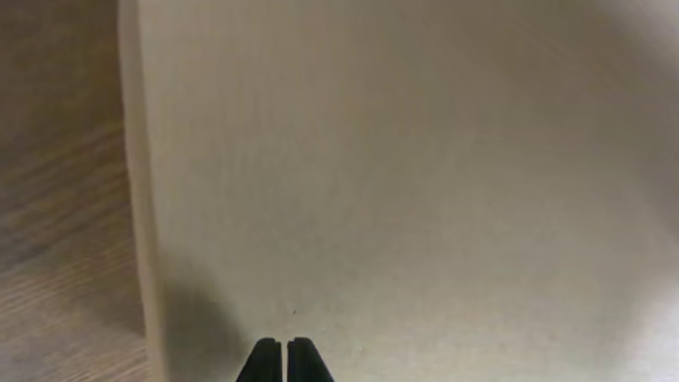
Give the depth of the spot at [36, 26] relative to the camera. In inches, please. 7.4 in
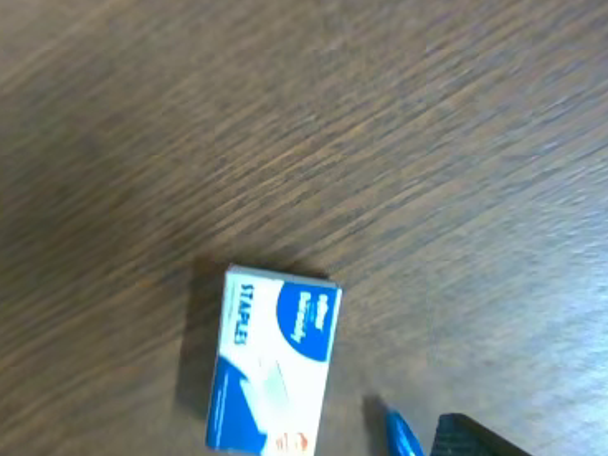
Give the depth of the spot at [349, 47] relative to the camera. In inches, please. 5.9 in
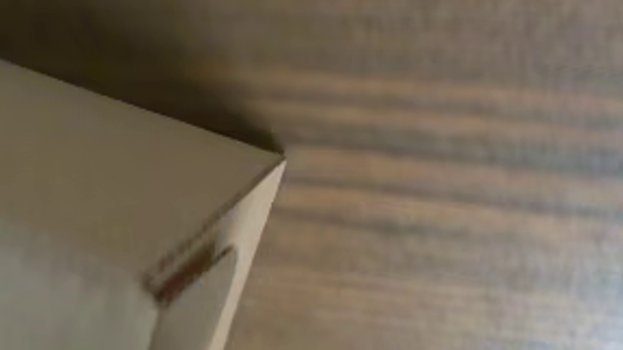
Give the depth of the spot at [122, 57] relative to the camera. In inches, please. 6.9 in
